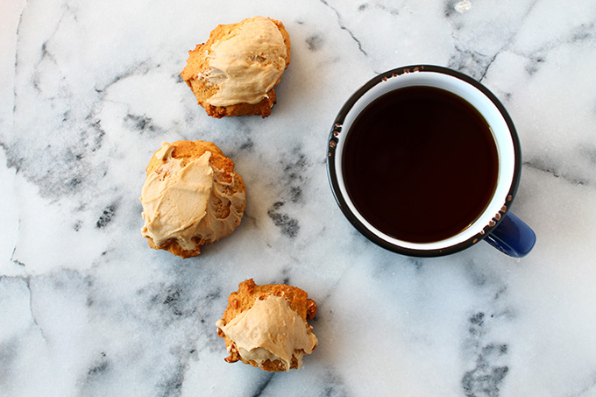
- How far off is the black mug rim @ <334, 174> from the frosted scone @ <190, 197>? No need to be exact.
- about 3 inches
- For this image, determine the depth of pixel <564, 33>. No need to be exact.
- about 14 inches
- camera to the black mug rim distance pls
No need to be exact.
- about 12 inches
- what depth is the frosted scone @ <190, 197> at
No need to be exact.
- about 13 inches
